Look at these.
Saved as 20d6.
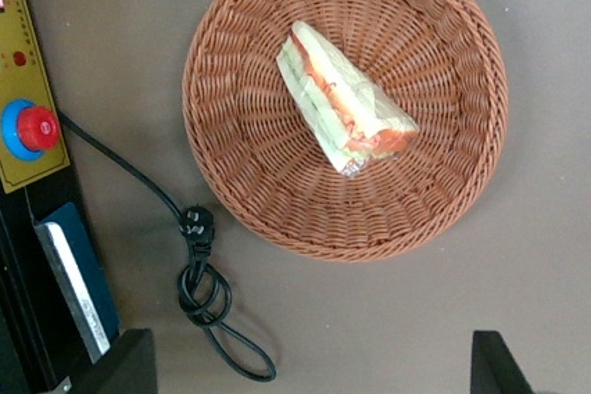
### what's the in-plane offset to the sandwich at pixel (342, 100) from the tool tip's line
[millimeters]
2 millimetres to the right and 60 millimetres up should do it.

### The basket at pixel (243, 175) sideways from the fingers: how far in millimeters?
99 millimetres to the left.

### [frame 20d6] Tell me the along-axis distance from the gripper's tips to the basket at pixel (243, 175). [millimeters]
About 374 millimetres, forward only.

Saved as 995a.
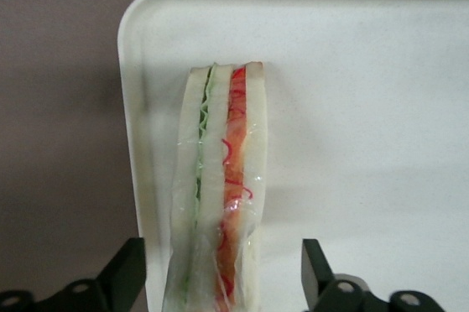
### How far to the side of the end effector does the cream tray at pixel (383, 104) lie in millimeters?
101 millimetres to the right, more or less.

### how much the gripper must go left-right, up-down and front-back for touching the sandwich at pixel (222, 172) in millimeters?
Head 1 millimetre to the left, 37 millimetres up and 6 millimetres forward.

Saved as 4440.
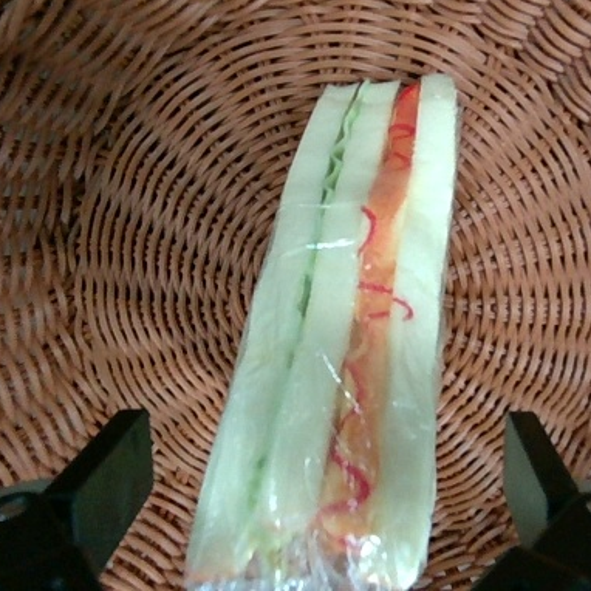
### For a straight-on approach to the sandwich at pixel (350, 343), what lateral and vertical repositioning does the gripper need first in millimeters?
Needs 6 millimetres to the right and 27 millimetres up to point at the sandwich at pixel (350, 343).

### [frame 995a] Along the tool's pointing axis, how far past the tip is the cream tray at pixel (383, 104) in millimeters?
About 64 millimetres, forward only.

